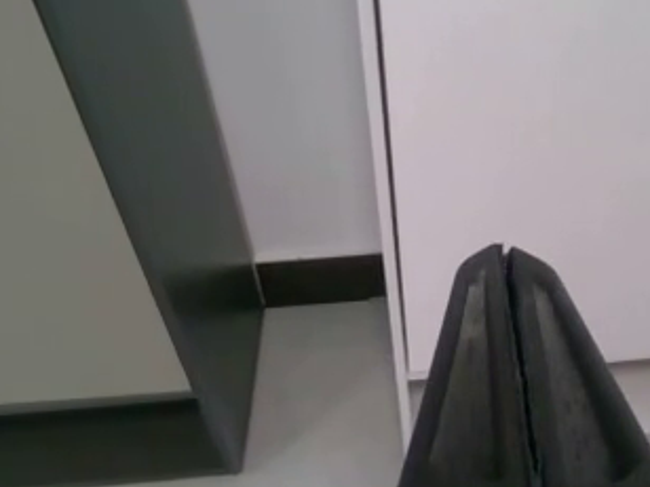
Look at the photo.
Can you estimate how far the surface at 376,93 is from the surface at 45,291? Answer: 28.4 cm
Can you estimate how far the surface at 58,66 is from the surface at 266,481? Answer: 43.7 cm
Can you estimate how far the surface at 119,129 is from the surface at 634,380? Answer: 52.2 cm
From where this photo was taken, how far away is the surface at 266,481? Answer: 69.6 cm
Estimate depth: the surface at 349,32. Answer: 67.6 cm
i need the depth for the surface at 45,291 Answer: 53.9 cm
